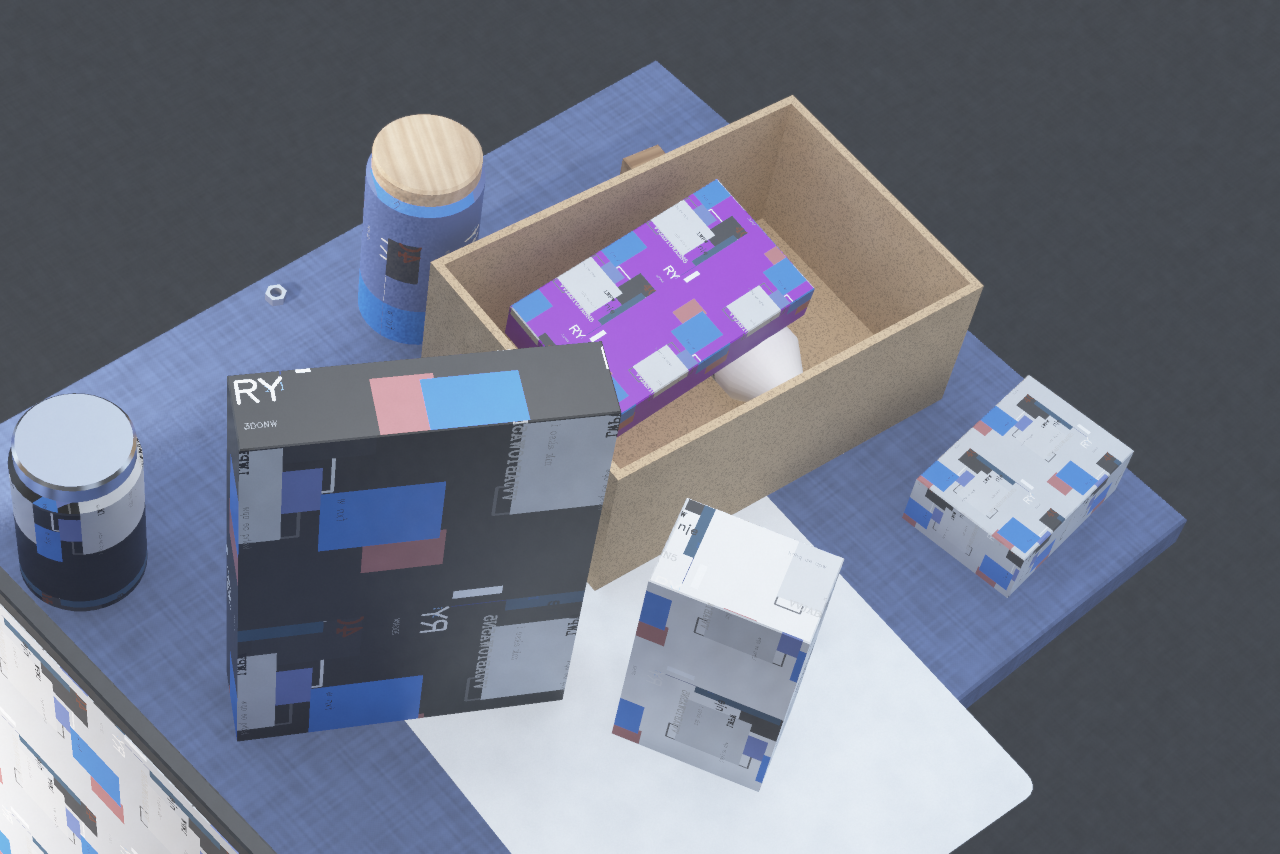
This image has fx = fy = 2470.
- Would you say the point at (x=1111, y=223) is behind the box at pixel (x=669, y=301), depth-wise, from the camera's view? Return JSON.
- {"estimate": true}
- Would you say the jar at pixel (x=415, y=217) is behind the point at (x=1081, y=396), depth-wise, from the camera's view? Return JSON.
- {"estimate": false}
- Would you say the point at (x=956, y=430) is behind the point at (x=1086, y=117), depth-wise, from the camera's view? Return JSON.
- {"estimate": false}
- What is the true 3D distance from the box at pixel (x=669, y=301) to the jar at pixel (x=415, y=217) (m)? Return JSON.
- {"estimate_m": 0.17}
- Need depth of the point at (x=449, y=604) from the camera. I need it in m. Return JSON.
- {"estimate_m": 1.40}
